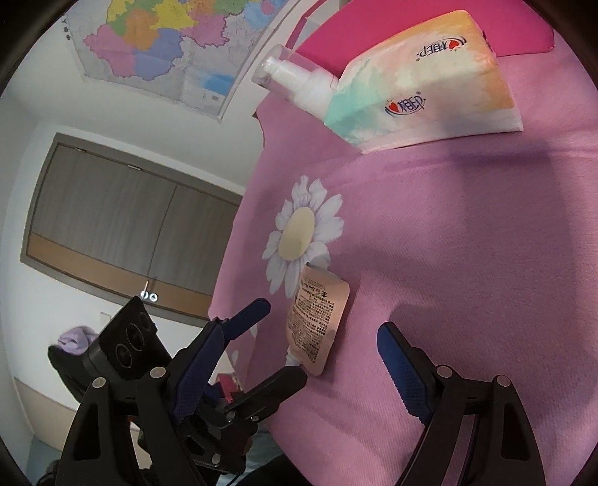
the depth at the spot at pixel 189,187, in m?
1.255
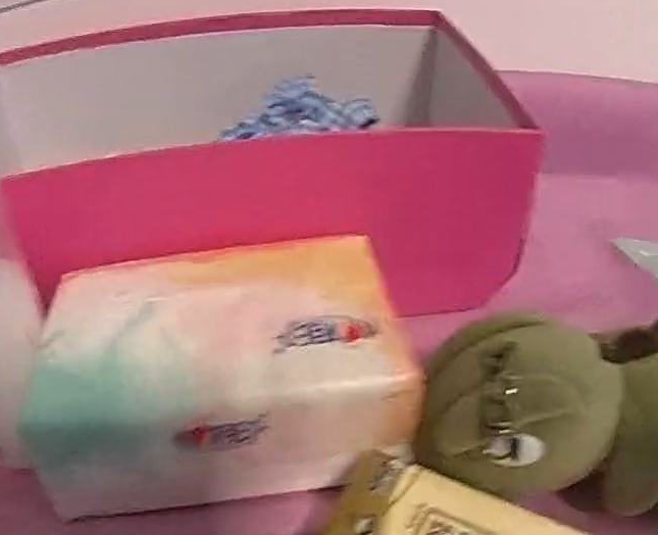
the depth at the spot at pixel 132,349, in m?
0.190
